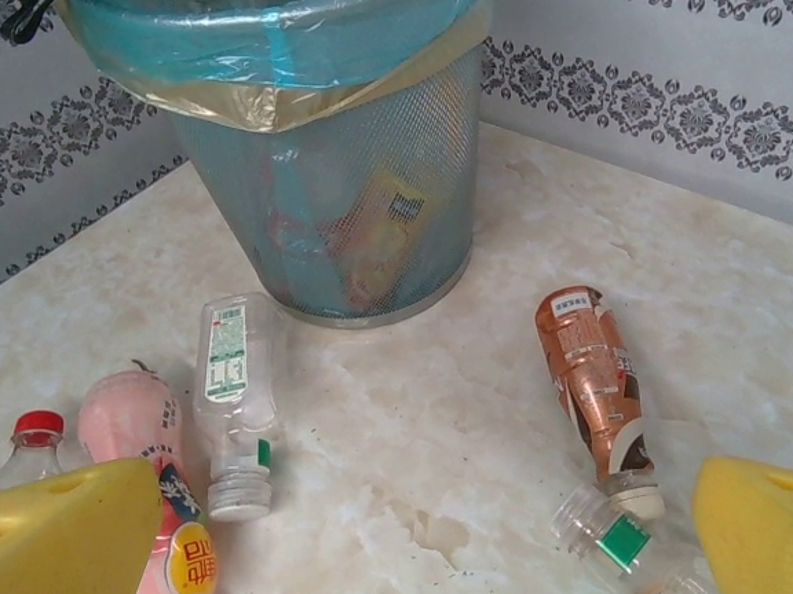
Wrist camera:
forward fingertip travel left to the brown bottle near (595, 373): 24 cm
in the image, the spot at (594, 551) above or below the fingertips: below
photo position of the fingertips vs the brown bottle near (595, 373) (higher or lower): lower
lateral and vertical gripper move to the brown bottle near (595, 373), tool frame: 12 cm to the right, 14 cm down
